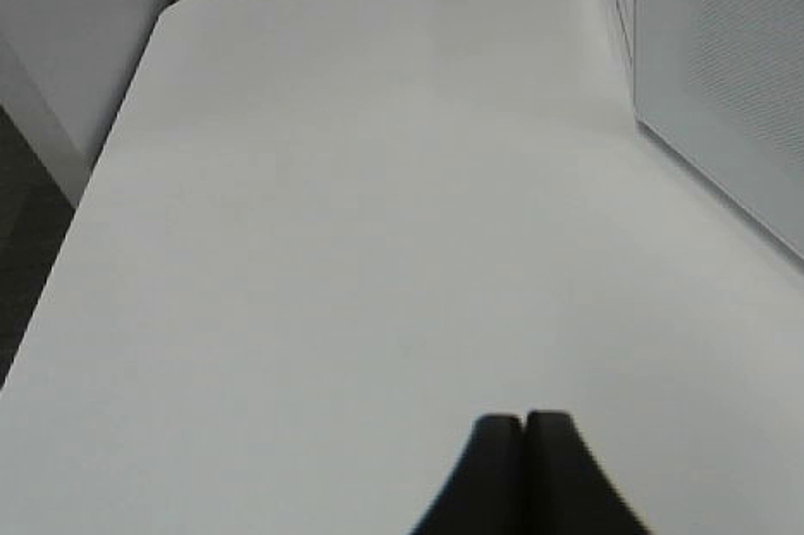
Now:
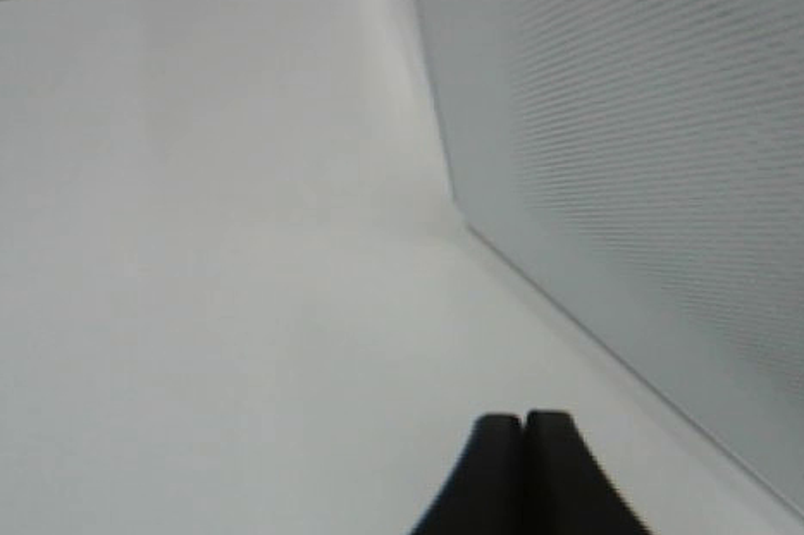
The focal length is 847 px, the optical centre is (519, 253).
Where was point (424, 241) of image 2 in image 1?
[606, 137]
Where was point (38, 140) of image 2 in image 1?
[358, 58]
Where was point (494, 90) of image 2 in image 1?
[674, 0]
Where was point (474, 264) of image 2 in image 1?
[639, 152]
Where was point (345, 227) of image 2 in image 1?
[553, 124]
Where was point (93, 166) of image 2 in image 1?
[392, 75]
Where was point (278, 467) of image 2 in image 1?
[495, 244]
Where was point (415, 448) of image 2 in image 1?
[585, 245]
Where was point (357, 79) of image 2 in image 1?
[572, 42]
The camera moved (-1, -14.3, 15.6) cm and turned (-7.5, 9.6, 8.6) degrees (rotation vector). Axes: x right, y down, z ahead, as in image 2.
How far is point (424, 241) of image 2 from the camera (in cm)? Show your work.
Match in image 1: (606, 137)
Lens distortion: small
With the camera's turn undone = (606, 137) rotated by (7.5, -9.6, -8.6) degrees = (437, 20)
Shift in y = 20 - 241 = -221 px
Pixels from centre = 20 - 253 = -233 px
Depth = (focal length * move down - pixels from centre * move ahead) / shift = (847 * (-14.3) - (-233) * 15.6) / (-221) = (-12112.1 - (-3634.8)) / (-221) = -8477.3 / (-221) = 38.4 cm
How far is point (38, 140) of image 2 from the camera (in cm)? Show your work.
Match in image 1: (358, 58)
Lens distortion: small
With the camera's turn undone = (358, 58) rotated by (7.5, -9.6, -8.6) degrees = (156, -36)
Shift in y = -36 - 140 = -176 px
Pixels from centre = -36 - 253 = -289 px
Depth = (focal length * move down - pixels from centre * move ahead) / shift = (847 * (-14.3) - (-289) * 15.6) / (-176) = (-12112.1 - (-4508.4)) / (-176) = -7603.7 / (-176) = 43.2 cm
